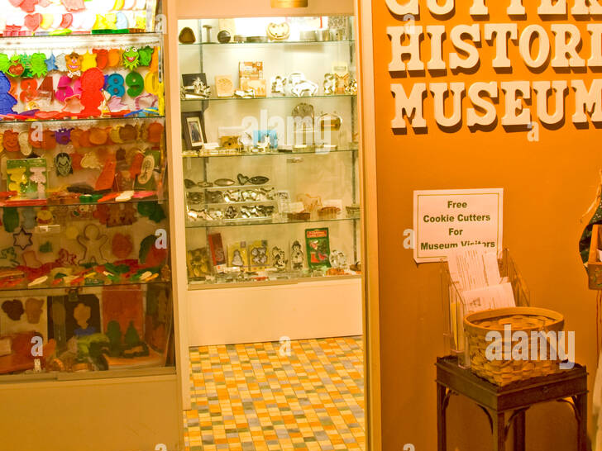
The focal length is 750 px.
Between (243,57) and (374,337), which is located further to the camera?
(243,57)

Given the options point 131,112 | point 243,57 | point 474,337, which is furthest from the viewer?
point 243,57

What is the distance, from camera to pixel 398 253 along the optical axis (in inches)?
106

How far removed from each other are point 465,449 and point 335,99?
10.7ft

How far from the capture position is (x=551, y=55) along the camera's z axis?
267 centimetres

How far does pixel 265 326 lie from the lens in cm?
554

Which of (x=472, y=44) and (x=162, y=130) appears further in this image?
(x=162, y=130)

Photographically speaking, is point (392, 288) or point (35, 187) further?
point (35, 187)

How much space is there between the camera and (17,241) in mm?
3846

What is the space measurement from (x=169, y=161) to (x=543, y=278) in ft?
6.13

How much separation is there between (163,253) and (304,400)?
1.29 meters

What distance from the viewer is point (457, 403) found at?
279 centimetres

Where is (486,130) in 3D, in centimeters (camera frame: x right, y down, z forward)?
(66, -34, 268)

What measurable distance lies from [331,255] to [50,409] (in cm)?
253

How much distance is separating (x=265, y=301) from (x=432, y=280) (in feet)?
9.52

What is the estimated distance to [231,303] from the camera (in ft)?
18.0

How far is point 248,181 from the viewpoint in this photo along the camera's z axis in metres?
5.58

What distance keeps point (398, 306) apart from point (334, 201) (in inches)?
117

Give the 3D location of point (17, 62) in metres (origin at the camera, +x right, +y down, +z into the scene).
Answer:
(-1.42, -0.82, 3.71)

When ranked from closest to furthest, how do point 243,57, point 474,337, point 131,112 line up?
point 474,337 → point 131,112 → point 243,57

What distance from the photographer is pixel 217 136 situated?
18.1 ft

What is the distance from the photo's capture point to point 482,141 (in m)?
2.68

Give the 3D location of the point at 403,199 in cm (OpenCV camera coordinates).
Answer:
(36, -9, 267)
